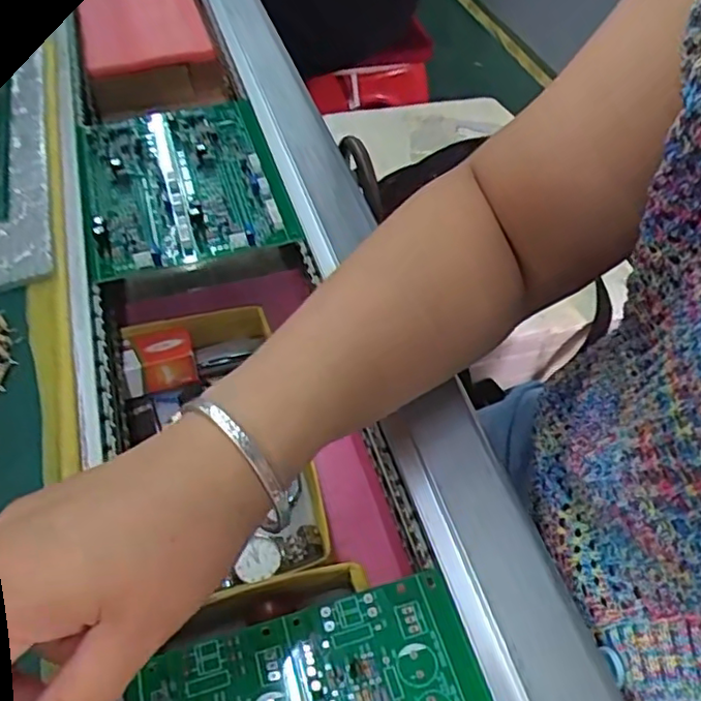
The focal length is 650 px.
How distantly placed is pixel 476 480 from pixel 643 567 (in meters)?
0.08

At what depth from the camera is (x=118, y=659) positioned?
7.54 inches

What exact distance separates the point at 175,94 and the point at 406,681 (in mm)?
646

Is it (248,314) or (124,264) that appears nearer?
(124,264)

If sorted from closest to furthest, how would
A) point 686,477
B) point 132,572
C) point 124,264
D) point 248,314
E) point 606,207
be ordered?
point 132,572 < point 686,477 < point 606,207 < point 124,264 < point 248,314

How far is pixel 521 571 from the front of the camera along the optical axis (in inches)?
11.06

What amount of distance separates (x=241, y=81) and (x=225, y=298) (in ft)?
0.66

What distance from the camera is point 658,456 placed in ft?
0.77

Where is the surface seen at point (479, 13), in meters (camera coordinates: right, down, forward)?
(0.434, -1.134, 2.196)

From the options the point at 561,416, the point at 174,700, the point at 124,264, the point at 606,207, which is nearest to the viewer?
the point at 174,700

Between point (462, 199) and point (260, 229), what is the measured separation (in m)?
0.17

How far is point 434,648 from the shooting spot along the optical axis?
0.886 feet

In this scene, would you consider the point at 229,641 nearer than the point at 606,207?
Yes

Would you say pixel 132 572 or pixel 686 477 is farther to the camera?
pixel 686 477

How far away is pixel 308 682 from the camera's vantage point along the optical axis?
0.857 feet

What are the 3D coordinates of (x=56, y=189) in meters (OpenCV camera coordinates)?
(-0.202, -0.110, 0.447)

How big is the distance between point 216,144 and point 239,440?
13.43 inches

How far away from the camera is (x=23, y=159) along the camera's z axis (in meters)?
0.45

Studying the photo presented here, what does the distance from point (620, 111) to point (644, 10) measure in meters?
0.04

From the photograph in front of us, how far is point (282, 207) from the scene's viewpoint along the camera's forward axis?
17.77 inches

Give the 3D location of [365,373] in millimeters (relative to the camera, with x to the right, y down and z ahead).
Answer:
(6, 9, 265)

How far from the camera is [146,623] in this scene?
0.19 metres

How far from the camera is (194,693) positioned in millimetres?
259
